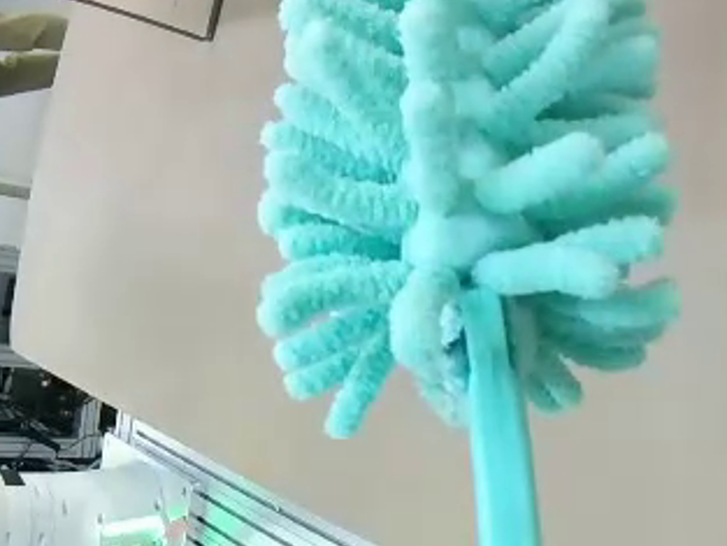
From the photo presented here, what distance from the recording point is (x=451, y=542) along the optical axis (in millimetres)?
496

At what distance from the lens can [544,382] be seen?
15.6 centimetres

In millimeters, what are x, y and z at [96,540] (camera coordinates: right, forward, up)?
(-311, 906, -299)

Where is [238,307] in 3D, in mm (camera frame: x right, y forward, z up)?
(-103, 689, -27)

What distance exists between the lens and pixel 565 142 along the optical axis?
0.452ft

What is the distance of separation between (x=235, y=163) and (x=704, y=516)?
488 millimetres

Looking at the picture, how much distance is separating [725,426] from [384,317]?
11.38 inches

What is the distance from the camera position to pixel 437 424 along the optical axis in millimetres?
517

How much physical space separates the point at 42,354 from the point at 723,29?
847 mm

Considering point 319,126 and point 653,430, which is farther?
point 653,430

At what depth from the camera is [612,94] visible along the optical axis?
0.152m

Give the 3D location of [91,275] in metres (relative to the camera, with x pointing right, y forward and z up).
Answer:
(-0.298, 0.899, 0.003)

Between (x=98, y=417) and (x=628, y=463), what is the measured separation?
7.542ft

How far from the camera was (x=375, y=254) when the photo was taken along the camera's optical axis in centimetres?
15.8

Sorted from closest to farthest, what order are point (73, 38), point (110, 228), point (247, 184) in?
point (247, 184), point (110, 228), point (73, 38)

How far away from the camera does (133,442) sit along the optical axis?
1047mm

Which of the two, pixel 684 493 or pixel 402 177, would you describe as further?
pixel 684 493

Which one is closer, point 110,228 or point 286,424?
point 286,424

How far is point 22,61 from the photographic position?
2.697 m

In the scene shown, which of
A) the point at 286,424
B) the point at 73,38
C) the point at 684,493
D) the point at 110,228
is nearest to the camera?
the point at 684,493

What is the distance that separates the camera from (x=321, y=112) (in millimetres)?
160

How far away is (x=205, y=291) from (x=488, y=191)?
1.983 ft

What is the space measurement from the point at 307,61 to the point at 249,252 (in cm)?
53.8
